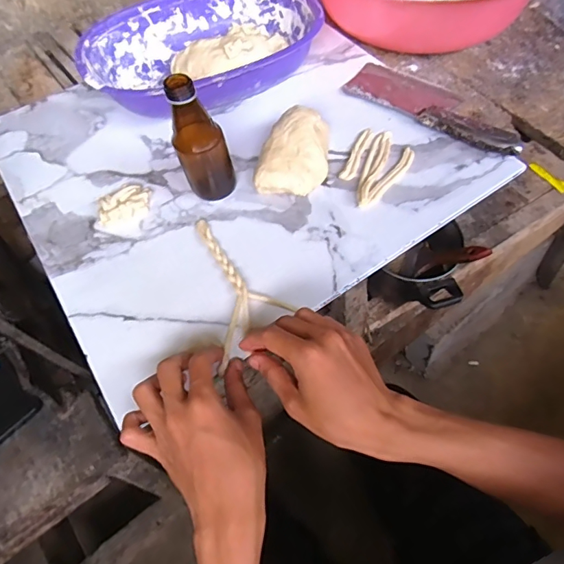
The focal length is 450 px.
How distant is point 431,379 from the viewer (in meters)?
1.25

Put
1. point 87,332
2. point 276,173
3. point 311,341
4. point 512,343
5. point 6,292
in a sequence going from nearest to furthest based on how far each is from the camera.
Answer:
point 311,341 → point 87,332 → point 276,173 → point 6,292 → point 512,343

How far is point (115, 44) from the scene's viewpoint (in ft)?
2.06

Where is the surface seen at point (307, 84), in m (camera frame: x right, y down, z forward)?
(0.037, -0.275, 0.619)

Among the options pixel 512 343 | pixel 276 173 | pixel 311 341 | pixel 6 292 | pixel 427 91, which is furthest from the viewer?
pixel 512 343

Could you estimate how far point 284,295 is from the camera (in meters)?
0.44

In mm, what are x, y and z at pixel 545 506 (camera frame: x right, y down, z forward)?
(203, 173, 329)

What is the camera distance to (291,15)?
639mm

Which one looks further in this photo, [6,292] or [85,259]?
[6,292]

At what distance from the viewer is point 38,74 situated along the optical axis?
1.38 m

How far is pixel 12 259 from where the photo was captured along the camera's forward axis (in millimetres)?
691

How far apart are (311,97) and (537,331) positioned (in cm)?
109.1

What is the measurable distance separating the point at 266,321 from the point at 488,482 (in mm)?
228

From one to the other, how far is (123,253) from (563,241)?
1154mm

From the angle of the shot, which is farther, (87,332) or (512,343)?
(512,343)

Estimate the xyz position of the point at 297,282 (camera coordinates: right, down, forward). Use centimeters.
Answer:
(1.7, 0.0, 44.6)

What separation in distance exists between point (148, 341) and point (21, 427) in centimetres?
33.0

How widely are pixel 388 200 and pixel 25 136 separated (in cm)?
47.0

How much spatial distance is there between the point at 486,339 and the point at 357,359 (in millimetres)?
1076

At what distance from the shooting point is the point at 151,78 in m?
0.65

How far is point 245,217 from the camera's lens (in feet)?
1.64

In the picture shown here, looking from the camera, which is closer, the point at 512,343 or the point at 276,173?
the point at 276,173

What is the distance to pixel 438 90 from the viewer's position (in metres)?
0.57
